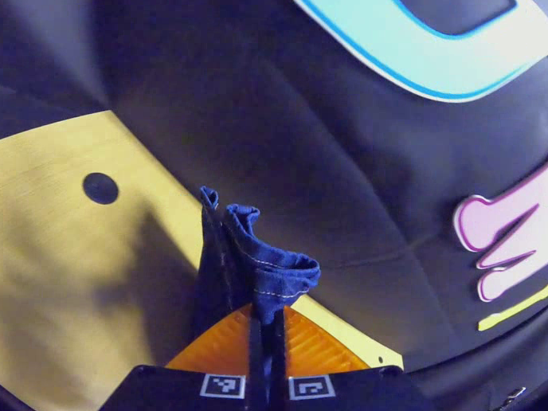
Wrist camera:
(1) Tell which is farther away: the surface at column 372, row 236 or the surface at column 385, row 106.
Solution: Farther: the surface at column 372, row 236
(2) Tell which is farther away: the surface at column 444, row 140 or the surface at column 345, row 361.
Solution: Farther: the surface at column 444, row 140
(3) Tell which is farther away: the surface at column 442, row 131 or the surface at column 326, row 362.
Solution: Farther: the surface at column 442, row 131
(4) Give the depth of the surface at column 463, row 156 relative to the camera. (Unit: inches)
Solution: The camera is 7.5 in from the surface at column 463, row 156.
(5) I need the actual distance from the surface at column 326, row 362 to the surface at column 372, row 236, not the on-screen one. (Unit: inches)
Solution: About 9.7 in apart.
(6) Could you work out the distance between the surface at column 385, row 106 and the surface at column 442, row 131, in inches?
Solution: It comes to 2.4 in.
